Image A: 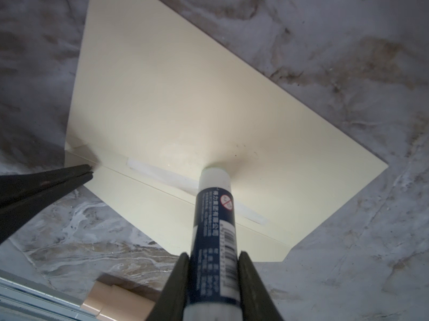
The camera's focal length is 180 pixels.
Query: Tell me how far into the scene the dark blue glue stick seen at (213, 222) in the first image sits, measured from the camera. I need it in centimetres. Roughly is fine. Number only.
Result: 10
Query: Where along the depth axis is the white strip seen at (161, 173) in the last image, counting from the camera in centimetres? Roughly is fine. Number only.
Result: 14
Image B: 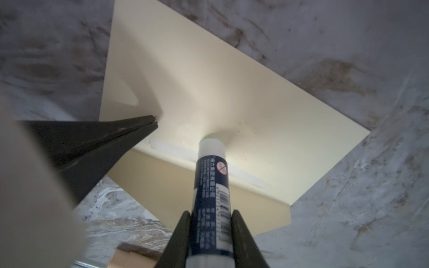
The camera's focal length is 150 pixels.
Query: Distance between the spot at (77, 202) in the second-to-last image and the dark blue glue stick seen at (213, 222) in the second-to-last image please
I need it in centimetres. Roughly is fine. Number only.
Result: 13
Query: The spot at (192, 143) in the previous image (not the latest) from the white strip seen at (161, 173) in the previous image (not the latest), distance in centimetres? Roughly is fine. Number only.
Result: 4
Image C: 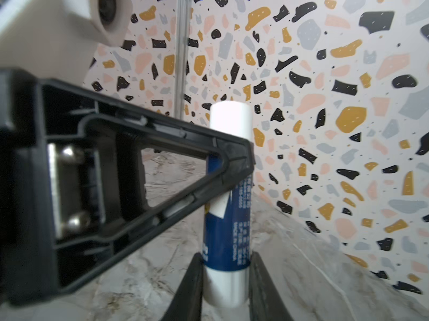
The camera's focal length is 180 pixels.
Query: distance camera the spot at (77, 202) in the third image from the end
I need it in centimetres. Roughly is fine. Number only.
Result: 16
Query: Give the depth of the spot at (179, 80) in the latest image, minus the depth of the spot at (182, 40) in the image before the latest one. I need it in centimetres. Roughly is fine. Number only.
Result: 60
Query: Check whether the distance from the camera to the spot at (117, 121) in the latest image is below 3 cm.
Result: No
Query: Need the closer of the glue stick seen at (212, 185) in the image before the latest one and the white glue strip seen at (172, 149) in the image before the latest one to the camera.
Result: glue stick
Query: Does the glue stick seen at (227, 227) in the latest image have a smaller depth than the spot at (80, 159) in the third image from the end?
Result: Yes
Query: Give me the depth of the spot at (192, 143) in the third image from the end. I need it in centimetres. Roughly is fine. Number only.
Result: 13
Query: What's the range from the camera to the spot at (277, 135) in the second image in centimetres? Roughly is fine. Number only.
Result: 14
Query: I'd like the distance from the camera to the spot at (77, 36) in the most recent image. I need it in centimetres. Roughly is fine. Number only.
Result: 9
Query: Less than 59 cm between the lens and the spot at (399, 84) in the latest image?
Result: Yes
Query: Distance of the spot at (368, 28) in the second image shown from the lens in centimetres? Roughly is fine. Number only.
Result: 10
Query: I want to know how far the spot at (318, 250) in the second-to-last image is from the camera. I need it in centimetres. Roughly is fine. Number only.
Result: 24
